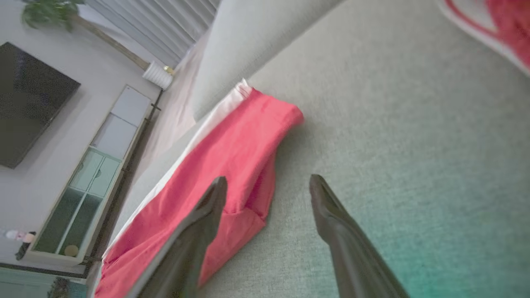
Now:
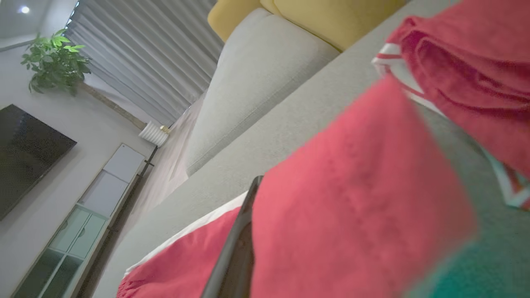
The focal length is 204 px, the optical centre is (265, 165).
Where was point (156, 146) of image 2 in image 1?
[162, 89]
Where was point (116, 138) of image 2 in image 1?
[120, 79]
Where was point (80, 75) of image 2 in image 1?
[74, 7]
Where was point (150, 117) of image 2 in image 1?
[153, 56]
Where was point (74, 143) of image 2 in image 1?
[78, 85]
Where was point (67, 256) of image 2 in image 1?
[87, 195]
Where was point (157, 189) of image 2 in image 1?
[166, 134]
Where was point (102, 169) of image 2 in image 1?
[110, 112]
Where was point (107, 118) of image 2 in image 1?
[108, 57]
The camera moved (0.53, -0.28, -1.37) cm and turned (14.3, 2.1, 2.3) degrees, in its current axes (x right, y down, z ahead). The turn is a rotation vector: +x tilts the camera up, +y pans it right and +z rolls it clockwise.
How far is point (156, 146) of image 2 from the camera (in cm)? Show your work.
In image 1: (162, 89)
Lens distortion: small
Without the rotation = (162, 89) rotated by (-14.3, -2.1, -2.3) degrees = (157, 146)
Shift in x = 157 - 156 = 1 px, too small to triangulate
Depth by eye ≈ 353.5 cm
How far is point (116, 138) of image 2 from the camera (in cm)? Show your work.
In image 1: (120, 79)
Lens distortion: small
Without the rotation = (120, 79) rotated by (-14.3, -2.1, -2.3) degrees = (116, 138)
Shift in x = 116 - 116 = 0 px, too small to triangulate
Depth by eye ≈ 299.1 cm
